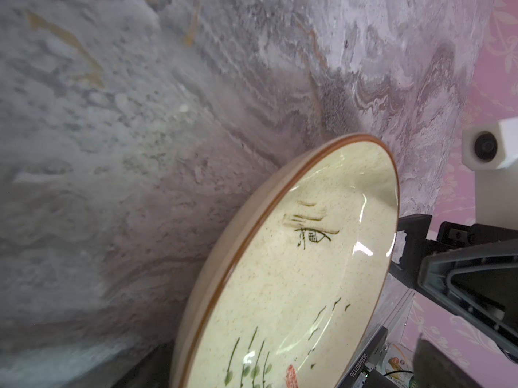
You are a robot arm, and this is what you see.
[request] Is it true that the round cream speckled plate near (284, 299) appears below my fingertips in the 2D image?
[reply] No.
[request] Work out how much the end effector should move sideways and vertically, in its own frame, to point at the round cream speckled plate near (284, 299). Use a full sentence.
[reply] In the gripper's frame, pointing the fingers straight at the round cream speckled plate near (284, 299) calls for a shift of 5 mm left and 22 mm down.
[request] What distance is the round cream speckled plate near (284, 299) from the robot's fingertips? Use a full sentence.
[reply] Measured from the fingertips, the round cream speckled plate is 55 mm away.
